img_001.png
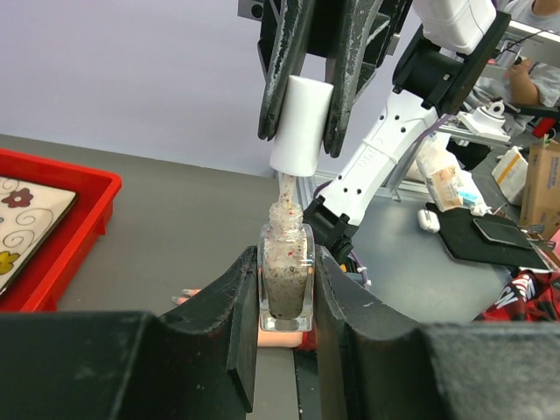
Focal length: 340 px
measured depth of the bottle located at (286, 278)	12.0 centimeters
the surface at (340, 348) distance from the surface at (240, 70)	67.8 centimeters
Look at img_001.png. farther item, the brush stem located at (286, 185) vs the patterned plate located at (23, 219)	the patterned plate
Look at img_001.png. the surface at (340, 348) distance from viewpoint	6.2 centimeters
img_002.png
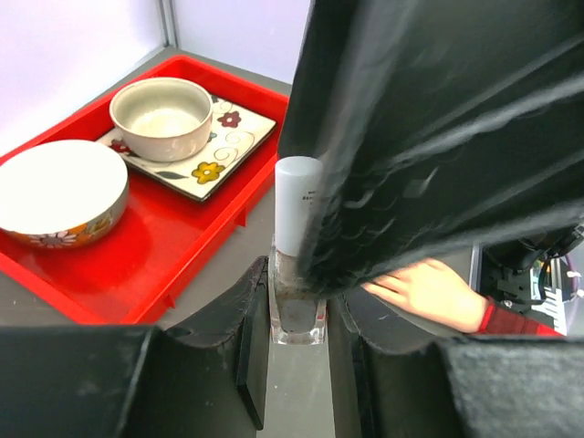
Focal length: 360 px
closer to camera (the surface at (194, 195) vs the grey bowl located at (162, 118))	the surface at (194, 195)
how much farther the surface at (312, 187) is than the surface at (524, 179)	4.2 centimeters
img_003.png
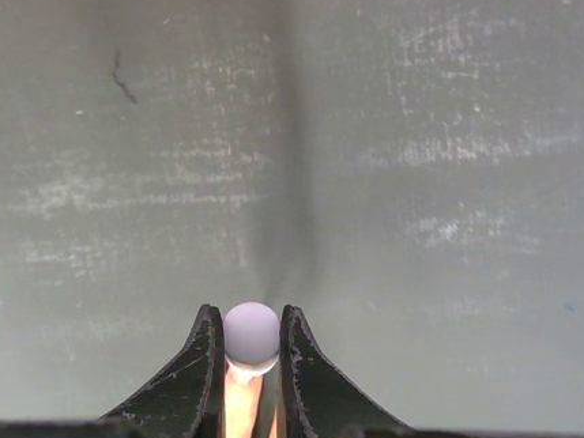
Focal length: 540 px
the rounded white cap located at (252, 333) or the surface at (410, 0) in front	the rounded white cap located at (252, 333)
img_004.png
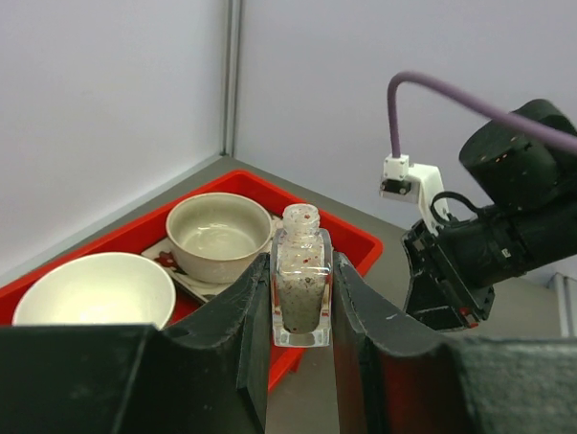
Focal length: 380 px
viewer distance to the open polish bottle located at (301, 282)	11.6 centimeters
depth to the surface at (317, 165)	80.1 centimeters
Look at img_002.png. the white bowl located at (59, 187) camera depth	43.9 centimeters
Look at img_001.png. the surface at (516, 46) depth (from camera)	83.8 centimeters
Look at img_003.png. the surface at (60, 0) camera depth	16.2 centimeters
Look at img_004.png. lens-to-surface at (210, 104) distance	79.9 centimeters
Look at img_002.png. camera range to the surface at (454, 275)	45.9 centimeters
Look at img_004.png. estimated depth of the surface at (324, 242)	12.6 centimeters
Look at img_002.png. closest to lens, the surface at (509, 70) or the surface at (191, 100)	the surface at (509, 70)
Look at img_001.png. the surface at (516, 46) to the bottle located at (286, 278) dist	101.6 centimeters
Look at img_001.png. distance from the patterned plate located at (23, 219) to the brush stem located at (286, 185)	54.5 centimeters
